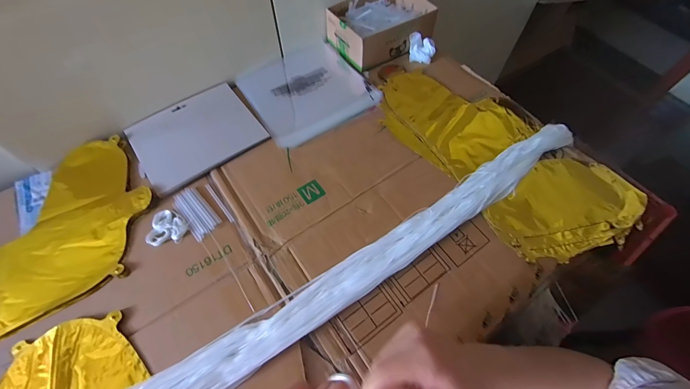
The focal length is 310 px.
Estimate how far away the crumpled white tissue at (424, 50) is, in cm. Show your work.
Endpoints: (419, 32), (419, 63)
Physical span ≈ 6.0 cm
Span in the image = 63 - 32 = 31 px
Distance = focal length · physical span / span in the image = 310 · 6.0 / 31 = 60.0 cm
